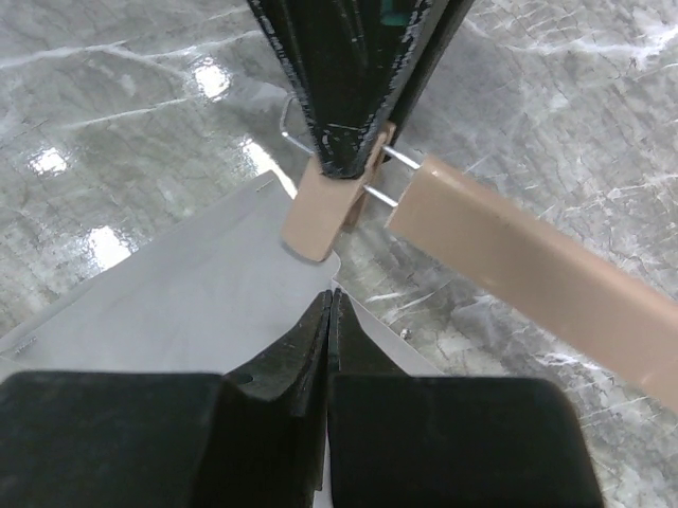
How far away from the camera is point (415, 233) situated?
139 millimetres

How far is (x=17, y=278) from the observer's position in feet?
0.527

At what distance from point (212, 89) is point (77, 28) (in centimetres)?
5.8

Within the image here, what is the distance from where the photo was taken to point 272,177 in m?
0.179

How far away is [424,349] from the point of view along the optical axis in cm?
18.7

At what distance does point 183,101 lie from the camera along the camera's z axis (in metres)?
0.174

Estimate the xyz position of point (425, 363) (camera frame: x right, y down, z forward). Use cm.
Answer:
(3.5, 5.0, 18.7)

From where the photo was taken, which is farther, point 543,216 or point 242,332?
point 543,216

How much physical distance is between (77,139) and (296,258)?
3.95 inches

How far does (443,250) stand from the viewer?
138 millimetres

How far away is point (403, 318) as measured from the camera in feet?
0.610

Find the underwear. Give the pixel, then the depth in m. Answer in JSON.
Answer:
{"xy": [181, 297], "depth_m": 0.170}

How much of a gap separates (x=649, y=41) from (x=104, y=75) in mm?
263

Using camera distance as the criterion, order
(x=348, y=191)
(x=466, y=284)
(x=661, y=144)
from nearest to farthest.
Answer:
(x=348, y=191) → (x=466, y=284) → (x=661, y=144)

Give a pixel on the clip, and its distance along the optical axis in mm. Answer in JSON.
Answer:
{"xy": [316, 221], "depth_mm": 148}

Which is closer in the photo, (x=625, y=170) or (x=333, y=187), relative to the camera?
(x=333, y=187)

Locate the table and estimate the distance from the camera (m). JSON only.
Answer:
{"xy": [128, 95], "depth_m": 0.170}

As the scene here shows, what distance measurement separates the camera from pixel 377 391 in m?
0.033

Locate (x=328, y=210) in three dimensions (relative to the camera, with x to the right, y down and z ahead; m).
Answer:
(-0.006, -0.014, 0.144)

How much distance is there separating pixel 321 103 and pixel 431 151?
0.083 m
